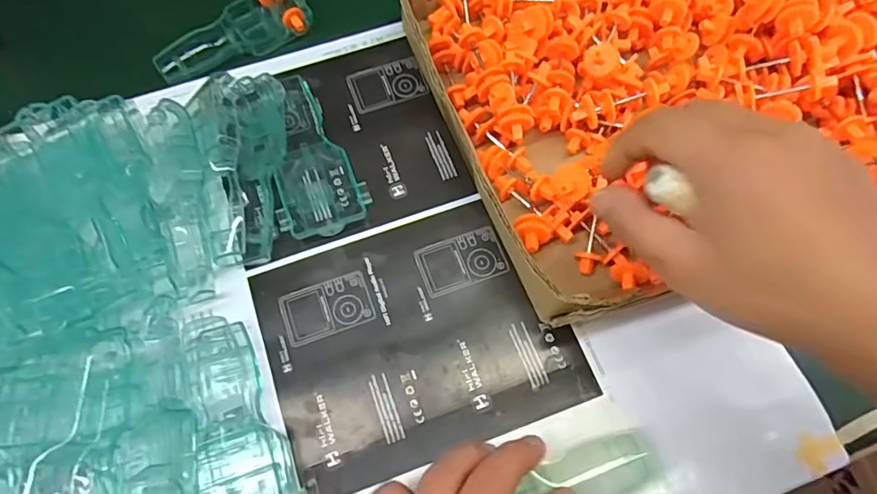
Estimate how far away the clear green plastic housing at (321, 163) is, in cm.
35.0
